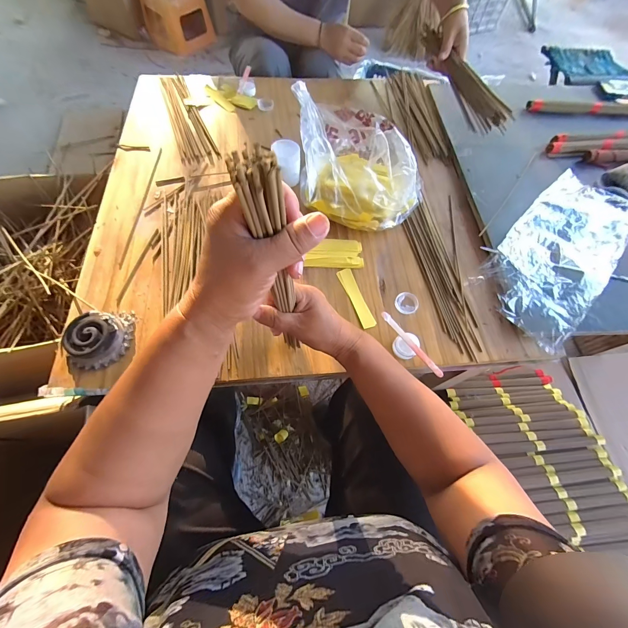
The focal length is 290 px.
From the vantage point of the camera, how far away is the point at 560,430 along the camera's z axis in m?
0.730

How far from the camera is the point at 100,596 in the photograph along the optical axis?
0.168 meters

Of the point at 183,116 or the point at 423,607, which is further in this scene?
the point at 183,116

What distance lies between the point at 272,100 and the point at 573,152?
67.5 cm

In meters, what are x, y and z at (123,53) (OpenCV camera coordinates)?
(-0.921, -1.260, 1.424)

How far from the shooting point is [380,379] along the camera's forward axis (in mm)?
313

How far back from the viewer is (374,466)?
15.11 inches

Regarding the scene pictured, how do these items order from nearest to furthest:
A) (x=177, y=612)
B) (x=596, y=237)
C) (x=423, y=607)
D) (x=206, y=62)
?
1. (x=423, y=607)
2. (x=177, y=612)
3. (x=596, y=237)
4. (x=206, y=62)

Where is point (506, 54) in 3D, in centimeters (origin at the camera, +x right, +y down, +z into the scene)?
(101.8, -137.0, 155.2)

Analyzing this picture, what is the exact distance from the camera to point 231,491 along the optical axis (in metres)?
0.453

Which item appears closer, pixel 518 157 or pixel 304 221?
pixel 304 221

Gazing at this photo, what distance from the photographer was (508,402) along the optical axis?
30.07 inches

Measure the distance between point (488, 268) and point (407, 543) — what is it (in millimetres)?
438

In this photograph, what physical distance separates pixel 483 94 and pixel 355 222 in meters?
0.379

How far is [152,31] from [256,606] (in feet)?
7.039

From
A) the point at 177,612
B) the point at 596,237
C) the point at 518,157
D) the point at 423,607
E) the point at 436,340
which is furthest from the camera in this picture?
the point at 518,157

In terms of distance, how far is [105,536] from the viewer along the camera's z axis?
0.195 m

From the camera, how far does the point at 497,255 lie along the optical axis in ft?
1.633

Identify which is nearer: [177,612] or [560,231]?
[177,612]

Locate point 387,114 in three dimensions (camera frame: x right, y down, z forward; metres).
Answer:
(0.177, -0.478, 0.703)

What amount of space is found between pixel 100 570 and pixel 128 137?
2.397 ft

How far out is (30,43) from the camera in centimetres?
135.7

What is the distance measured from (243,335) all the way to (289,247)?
0.290m
